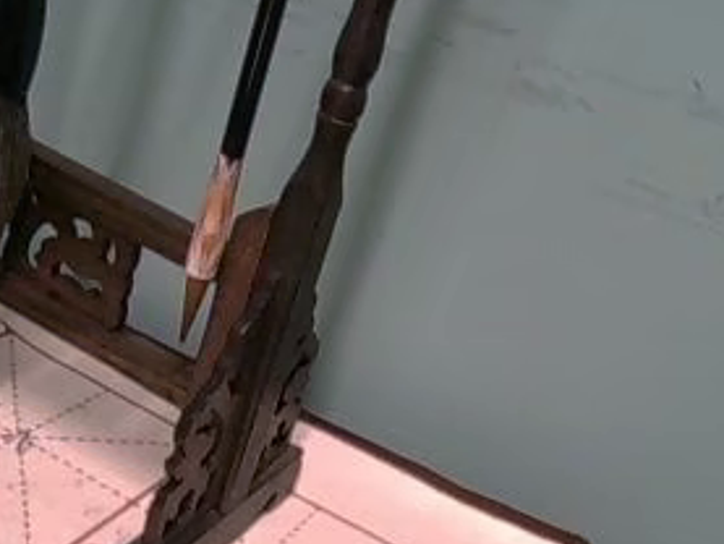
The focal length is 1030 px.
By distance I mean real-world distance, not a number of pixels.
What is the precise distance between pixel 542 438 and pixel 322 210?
166 mm

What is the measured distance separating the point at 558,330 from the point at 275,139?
0.444 ft

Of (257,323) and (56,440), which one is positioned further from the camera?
(56,440)

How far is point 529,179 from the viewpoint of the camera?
38.9 centimetres

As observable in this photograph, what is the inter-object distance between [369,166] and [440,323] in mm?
68

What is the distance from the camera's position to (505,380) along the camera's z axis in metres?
0.41

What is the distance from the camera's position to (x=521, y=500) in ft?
1.38

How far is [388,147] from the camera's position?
40.6cm

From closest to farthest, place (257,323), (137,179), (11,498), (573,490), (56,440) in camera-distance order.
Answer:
(257,323)
(11,498)
(56,440)
(573,490)
(137,179)

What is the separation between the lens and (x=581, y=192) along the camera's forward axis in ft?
1.25

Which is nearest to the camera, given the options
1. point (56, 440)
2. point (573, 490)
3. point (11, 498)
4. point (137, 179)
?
point (11, 498)

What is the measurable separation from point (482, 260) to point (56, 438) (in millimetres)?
171

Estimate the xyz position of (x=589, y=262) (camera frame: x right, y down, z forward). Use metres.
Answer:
(0.087, -0.003, 0.386)

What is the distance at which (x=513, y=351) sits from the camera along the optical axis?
40.6 cm

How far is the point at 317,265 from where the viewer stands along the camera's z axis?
30.5 cm

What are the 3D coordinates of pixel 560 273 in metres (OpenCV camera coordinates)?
(0.077, 0.001, 0.392)

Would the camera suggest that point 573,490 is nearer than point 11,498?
No

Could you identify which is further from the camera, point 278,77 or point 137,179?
point 137,179

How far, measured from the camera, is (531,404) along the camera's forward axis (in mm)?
407

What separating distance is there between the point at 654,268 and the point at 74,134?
249mm

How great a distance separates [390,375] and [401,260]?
0.05 metres

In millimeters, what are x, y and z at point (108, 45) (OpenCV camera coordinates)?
(-101, -91, 441)

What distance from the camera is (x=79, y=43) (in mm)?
446
